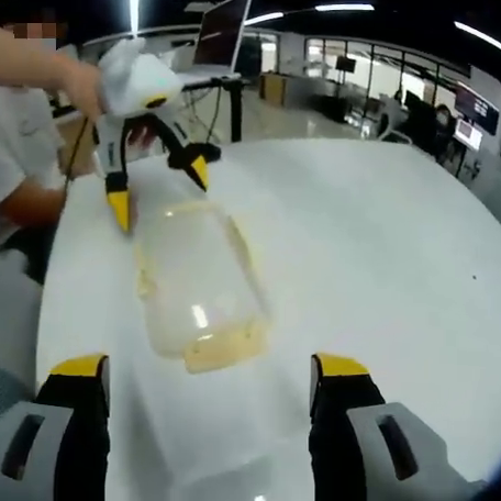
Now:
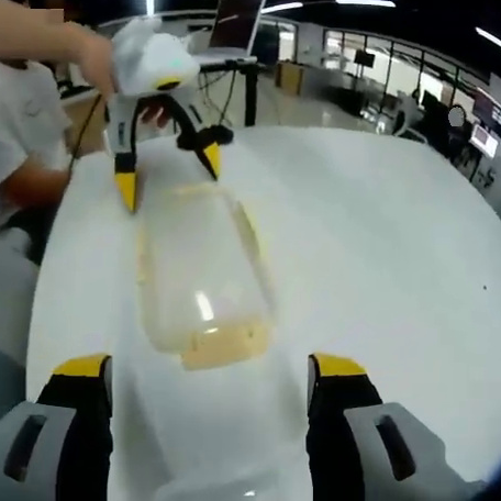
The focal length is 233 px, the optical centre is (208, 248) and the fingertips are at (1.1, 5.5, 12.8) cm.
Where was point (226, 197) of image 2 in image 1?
[217, 212]
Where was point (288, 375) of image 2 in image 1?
[285, 373]
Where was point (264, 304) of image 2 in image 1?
[258, 310]
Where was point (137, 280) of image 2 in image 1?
[139, 294]
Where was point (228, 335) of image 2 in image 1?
[226, 338]
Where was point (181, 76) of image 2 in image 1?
[167, 93]
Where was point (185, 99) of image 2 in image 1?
[169, 117]
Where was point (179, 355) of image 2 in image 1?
[182, 360]
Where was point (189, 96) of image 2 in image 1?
[172, 114]
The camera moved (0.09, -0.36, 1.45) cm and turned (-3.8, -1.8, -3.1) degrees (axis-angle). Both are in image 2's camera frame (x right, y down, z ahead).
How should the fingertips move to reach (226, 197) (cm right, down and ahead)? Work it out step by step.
Match in image 1: (217, 212)
Lens distortion: small
Without the rotation = (217, 212) rotated by (3.8, 1.8, 3.1) degrees = (227, 197)
Disparity in x = 227 - 226 = 1 px, too small to triangulate
Estimated depth ≈ 28.4 cm
Right of the camera ≈ 2.3 cm
Down from the camera ≈ -6.4 cm
Offset = (right, down, depth) - fingertips = (2.3, -6.4, 28.4) - (1.1, 5.5, 12.8) = (1.2, -11.9, 15.6) cm
Would the fingertips close on that exact spot? no
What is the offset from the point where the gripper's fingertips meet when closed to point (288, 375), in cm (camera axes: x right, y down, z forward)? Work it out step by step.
Match in image 1: (285, 373)
Lens distortion: large, but it has little effect on this depth
Without the rotation = (285, 373) rotated by (3.8, 1.8, 3.1) degrees = (284, 359)
Disparity in y = 359 - 375 = -16 px
Pixels from centre = 359 - 248 = 111 px
Depth = (focal length * move down - pixels from centre * move ahead) / disparity = (233 * (-0.36) - 111 * 1.45) / (-16) = (-83.88 - 160.95) / (-16) = -244.83 / (-16) = 15.3 cm
Right of the camera ≈ 6.2 cm
Down from the camera ≈ 9.8 cm
Offset = (right, down, depth) - fingertips = (6.2, 9.8, 15.3) - (1.1, 5.5, 12.8) = (5.1, 4.3, 2.5) cm
Would the fingertips close on that exact spot? no
